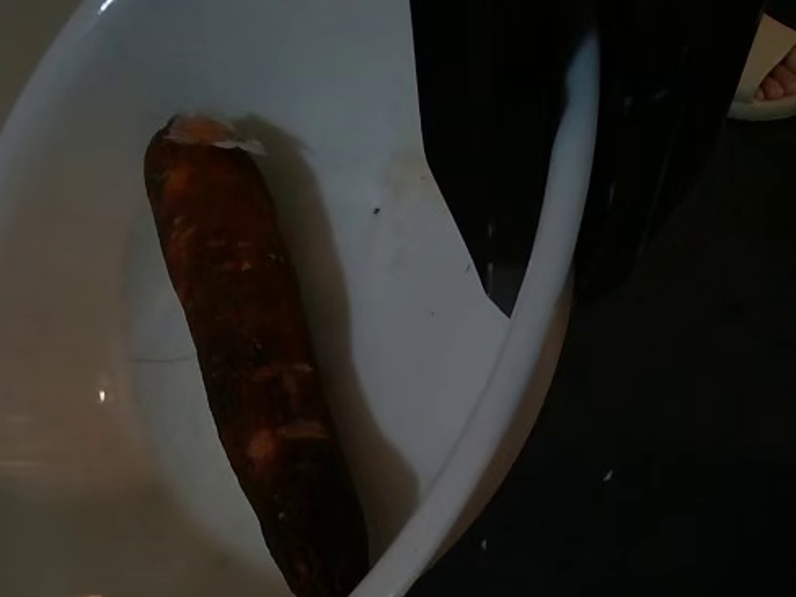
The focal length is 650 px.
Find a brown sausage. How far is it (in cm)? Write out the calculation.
Position in the image: (258, 369)
Edge pixels: (204, 383), (313, 351)
Size in the image = sqrt((313 - 204)**2 + (383 - 351)**2) = 114 px
Real size ~ 2.3 cm
Depth = focal length * real size / size in the image = 650 * 2.3 / 114 = 13.1 cm
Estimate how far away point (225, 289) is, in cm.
13.2
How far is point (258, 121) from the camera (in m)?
0.158
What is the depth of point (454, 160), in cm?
7.1
